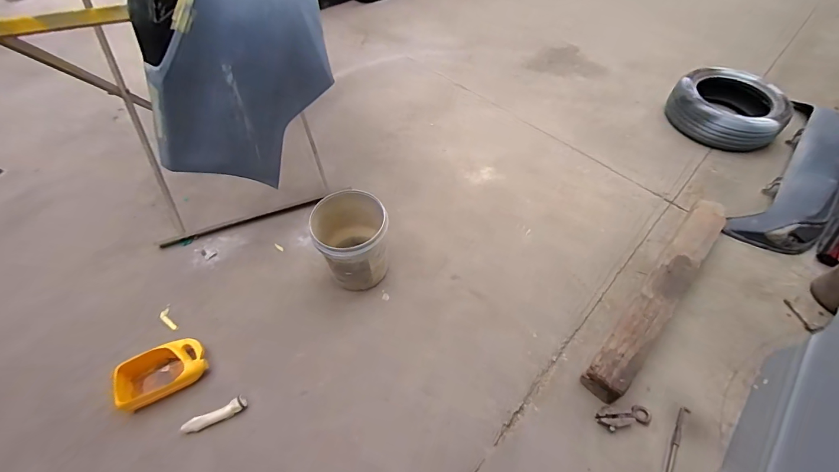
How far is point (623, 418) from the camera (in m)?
1.27
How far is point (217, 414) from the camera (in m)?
1.27
